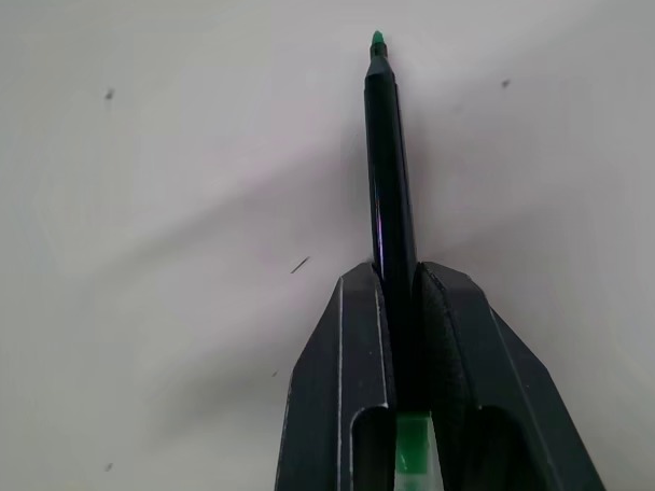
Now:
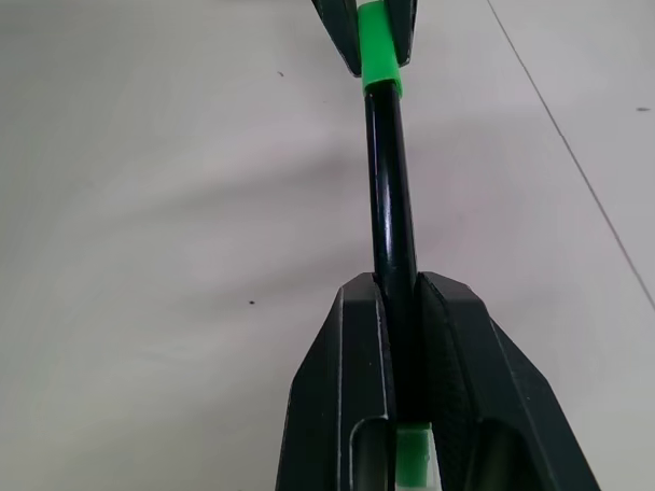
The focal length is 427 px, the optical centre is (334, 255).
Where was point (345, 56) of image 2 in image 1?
out of view
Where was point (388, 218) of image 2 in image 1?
moved
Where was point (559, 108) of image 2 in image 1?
out of view
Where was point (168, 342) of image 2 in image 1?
[15, 184]
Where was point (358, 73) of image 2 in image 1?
out of view
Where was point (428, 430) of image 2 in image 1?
on the gripper
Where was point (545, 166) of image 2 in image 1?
out of view
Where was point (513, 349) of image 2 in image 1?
on the gripper
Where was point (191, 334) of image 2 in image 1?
[43, 166]
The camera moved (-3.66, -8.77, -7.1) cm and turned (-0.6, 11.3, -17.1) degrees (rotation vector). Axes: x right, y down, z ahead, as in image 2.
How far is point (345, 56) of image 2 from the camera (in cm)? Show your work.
Same point in image 1: out of view, so can't triangulate
Estimated depth ≈ 12.5 cm
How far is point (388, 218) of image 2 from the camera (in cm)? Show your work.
Same point in image 1: it moved, so can't triangulate
Estimated depth ≈ 9.8 cm
